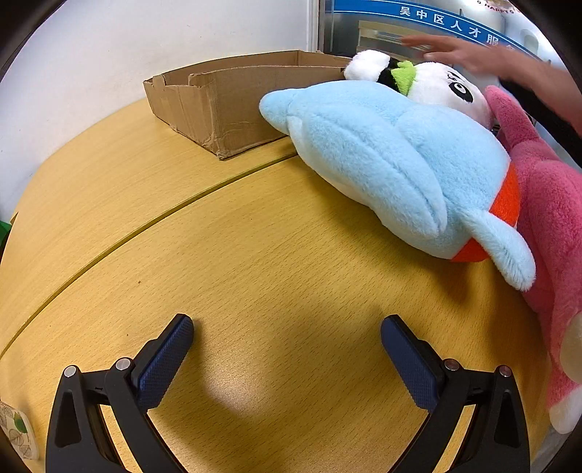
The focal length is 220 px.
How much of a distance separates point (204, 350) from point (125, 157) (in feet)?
0.965

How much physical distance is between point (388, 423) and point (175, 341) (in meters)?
0.113

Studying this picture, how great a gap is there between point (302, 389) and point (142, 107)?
703 mm

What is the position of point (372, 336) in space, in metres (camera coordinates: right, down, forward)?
(0.047, 0.047, 0.109)

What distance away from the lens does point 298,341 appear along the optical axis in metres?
0.109

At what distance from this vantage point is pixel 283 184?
0.605ft

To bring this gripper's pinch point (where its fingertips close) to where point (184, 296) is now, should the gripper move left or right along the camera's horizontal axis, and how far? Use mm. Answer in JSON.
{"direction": "left", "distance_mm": 62}

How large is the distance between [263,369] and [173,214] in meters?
0.137

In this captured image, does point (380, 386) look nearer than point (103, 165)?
Yes

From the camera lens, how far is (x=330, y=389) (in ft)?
0.306

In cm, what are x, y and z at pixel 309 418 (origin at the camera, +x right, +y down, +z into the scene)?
(1.0, 8.1, 8.4)

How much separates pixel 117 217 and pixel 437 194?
24.1 centimetres

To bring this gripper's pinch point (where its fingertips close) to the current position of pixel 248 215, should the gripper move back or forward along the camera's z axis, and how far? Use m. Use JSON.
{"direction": "forward", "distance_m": 0.032}

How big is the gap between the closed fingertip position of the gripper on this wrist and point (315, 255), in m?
0.037

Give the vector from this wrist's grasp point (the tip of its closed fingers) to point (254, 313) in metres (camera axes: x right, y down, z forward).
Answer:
(-0.018, 0.000, -0.012)

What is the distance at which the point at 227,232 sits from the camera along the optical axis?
153 millimetres

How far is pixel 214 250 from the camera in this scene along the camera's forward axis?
14.3 centimetres

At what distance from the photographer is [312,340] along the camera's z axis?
0.109 meters

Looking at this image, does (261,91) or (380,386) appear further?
(261,91)

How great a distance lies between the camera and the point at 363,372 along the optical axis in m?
0.098

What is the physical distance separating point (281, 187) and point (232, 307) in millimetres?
107

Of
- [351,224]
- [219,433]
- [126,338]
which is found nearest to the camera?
[219,433]

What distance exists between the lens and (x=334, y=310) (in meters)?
0.119

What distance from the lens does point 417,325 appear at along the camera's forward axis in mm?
111

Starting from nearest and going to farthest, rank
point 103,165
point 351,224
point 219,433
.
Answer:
1. point 219,433
2. point 351,224
3. point 103,165

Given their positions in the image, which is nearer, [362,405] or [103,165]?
[362,405]

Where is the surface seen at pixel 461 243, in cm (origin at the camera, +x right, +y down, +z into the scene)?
(8.5, -0.3, 8.5)
